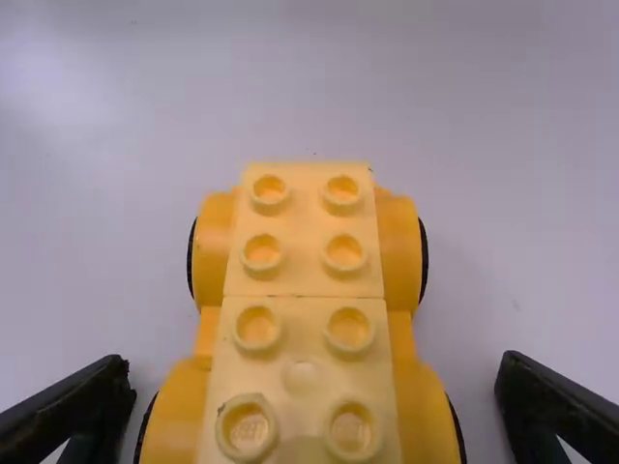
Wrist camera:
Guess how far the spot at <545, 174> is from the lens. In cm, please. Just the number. 14.6
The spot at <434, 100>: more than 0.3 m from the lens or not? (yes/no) No
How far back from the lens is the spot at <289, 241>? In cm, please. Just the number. 8.0
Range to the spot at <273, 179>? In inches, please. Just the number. 3.4
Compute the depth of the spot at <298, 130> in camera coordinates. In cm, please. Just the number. 16.3
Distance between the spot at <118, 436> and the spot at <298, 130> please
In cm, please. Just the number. 12.5
